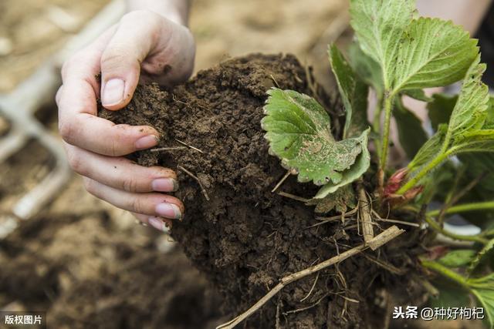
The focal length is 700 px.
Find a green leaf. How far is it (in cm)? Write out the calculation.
Position in the image: (306, 138)
Endpoints: (268, 92), (343, 178)
Apparent size = sqrt((343 - 268)^2 + (178 - 92)^2) = 114 px
Actual size: about 6.3 cm
Depth = focal length * actual size / apparent size = 700 * 6.3 / 114 = 38.7 cm
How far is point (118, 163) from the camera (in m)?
0.403
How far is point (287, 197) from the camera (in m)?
0.409
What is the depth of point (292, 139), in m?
0.383
